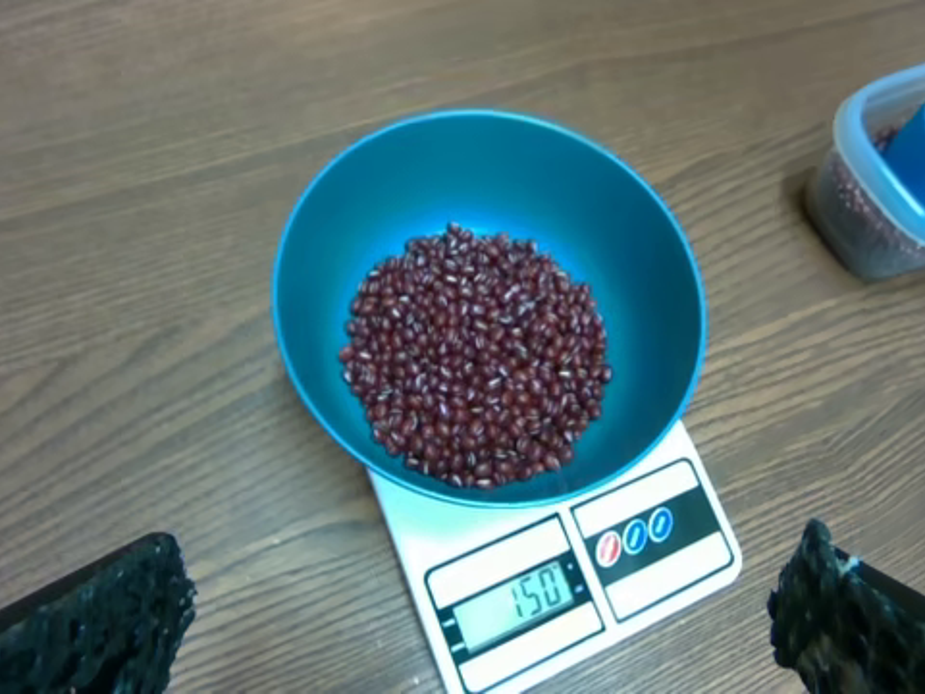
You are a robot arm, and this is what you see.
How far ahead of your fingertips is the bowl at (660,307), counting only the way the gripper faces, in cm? 18.1 cm
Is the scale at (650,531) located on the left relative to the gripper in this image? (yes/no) No
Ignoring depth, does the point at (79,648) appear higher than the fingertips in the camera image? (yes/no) No
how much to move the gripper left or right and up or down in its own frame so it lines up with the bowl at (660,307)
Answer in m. 0.071 m to the right, 0.032 m down
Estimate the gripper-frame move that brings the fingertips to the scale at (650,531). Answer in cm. 7.3 cm to the right, 13.6 cm down, 15.7 cm forward
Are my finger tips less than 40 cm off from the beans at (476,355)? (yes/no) Yes
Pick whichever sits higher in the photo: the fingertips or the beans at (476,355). The beans at (476,355)
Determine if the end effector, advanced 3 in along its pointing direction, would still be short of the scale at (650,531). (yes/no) Yes
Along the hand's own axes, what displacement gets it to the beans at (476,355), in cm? 0.8 cm to the left, 5.1 cm down, 17.4 cm forward
